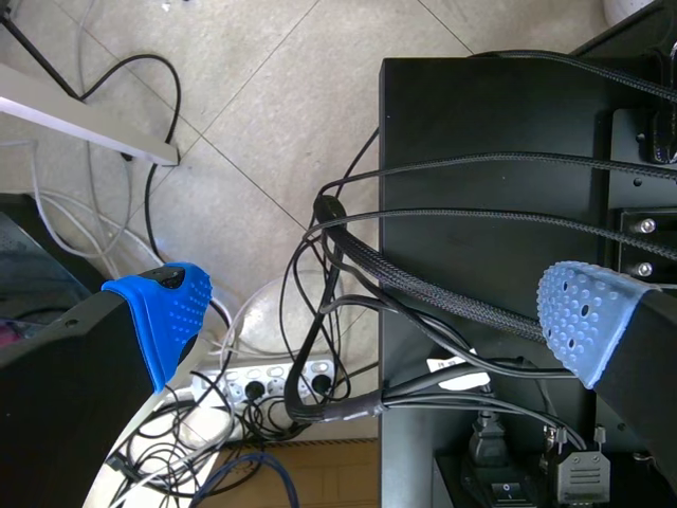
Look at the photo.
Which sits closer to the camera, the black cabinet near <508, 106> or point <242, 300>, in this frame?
The black cabinet near <508, 106> is in front.

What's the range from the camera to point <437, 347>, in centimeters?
Around 31.3cm.

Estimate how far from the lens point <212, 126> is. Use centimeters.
Looks like 79.0cm.

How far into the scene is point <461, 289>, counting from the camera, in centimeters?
Depth: 31.2cm.

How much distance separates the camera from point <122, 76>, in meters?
Approximately 0.780m.

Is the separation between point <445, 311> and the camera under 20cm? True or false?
false

